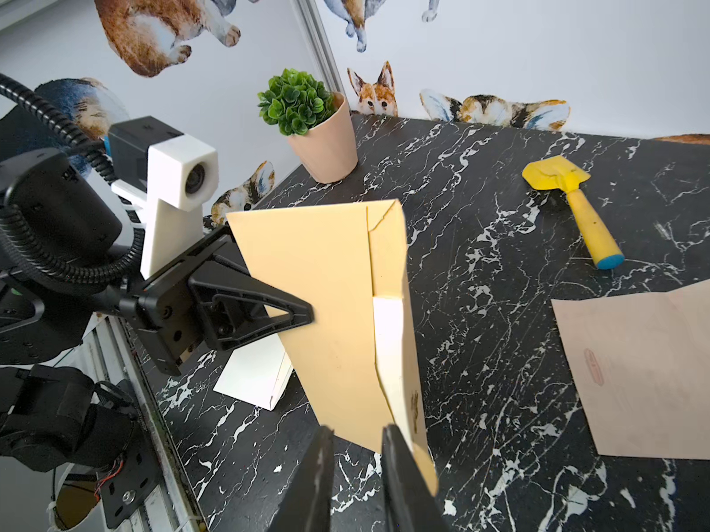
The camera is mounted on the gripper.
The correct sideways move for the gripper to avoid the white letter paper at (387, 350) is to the left.
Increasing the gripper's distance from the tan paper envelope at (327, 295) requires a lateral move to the right.
